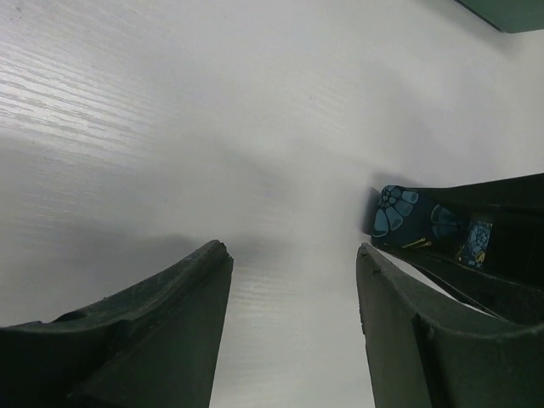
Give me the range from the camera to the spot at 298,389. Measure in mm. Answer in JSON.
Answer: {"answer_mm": 226}
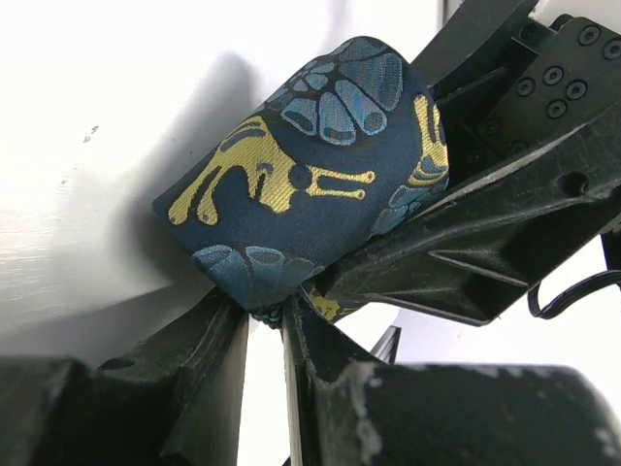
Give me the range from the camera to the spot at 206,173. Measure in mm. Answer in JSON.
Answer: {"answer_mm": 109}
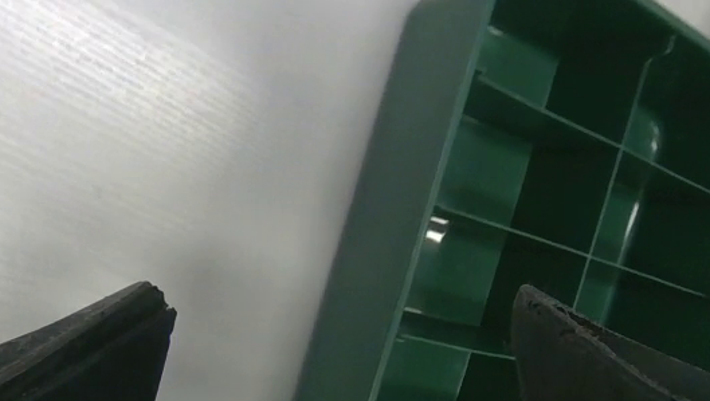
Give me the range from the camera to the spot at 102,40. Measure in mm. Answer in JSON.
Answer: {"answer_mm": 249}
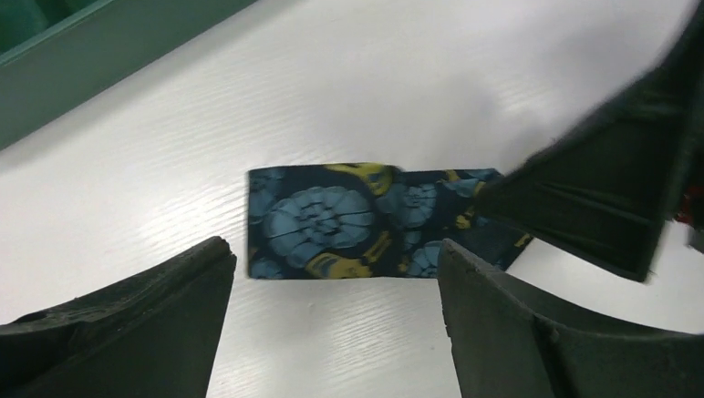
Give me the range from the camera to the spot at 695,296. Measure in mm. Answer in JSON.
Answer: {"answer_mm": 295}
